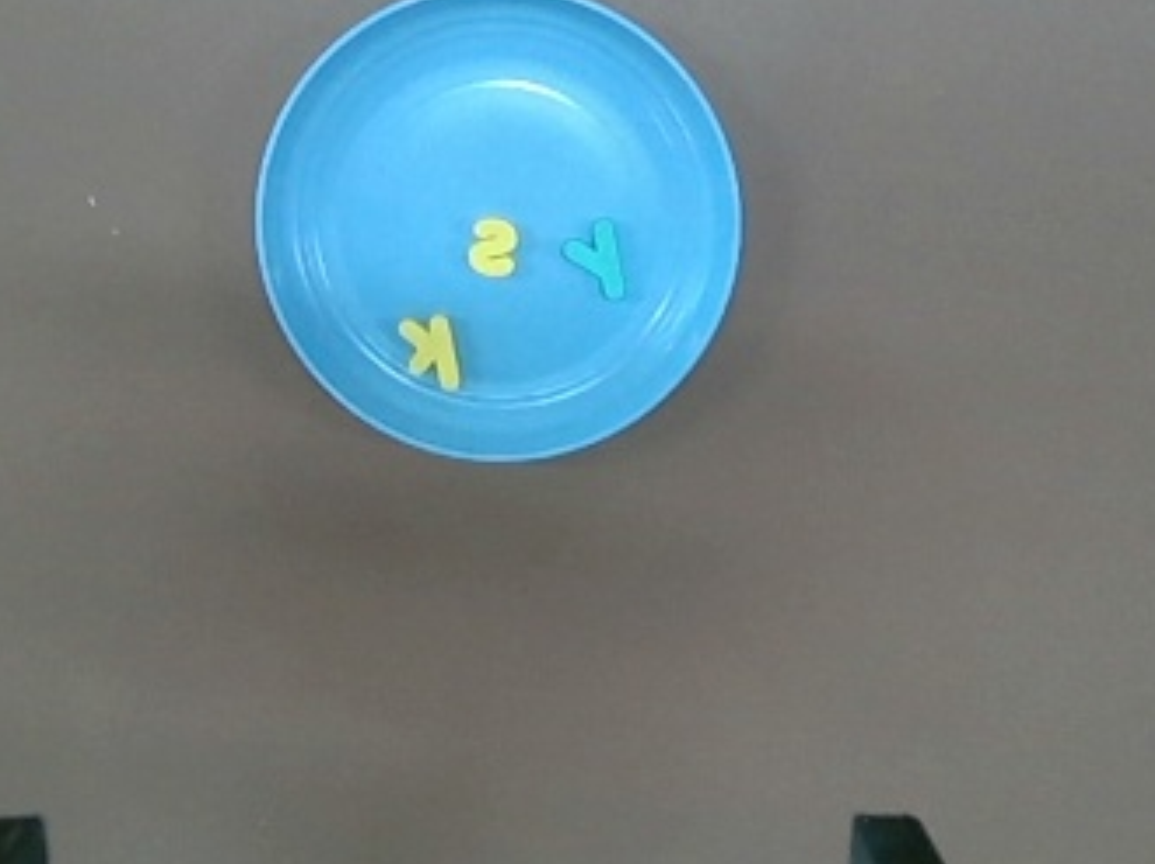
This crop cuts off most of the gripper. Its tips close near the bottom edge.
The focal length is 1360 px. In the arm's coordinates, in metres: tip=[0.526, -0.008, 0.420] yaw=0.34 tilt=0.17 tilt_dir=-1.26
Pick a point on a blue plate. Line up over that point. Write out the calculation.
Blue plate: pixel (355, 110)
Where the gripper would land: (519, 228)
Error right in the image: about -0.066 m
Error up in the image: about 0.051 m
Image right, in the arm's axes = (cos(yaw), sin(yaw)) = (cos(0.34), sin(0.34)) = (0.943, 0.333)
Image up, in the arm's axes = (-sin(yaw), cos(yaw)) = (-0.333, 0.943)
Move = error right * image right + error up * image up = -0.066 * (0.943, 0.333) + 0.051 * (-0.333, 0.943) = (-0.079, 0.026) m
New position = tip + move = (0.526, -0.008) + (-0.079, 0.026) = (0.447, 0.018) m
Distance to move = sqrt((-0.079)^2 + 0.026^2) = 0.083 m
Lined up before moving (within 0.02 m)? 0.083 >= 0.02, so no
